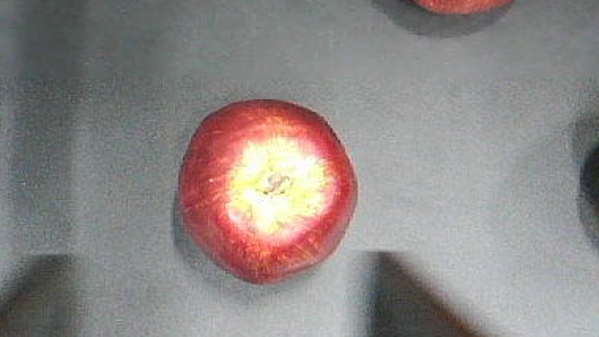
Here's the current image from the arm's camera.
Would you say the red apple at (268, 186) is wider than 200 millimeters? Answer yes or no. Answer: No
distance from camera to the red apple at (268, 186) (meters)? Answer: 0.290 meters
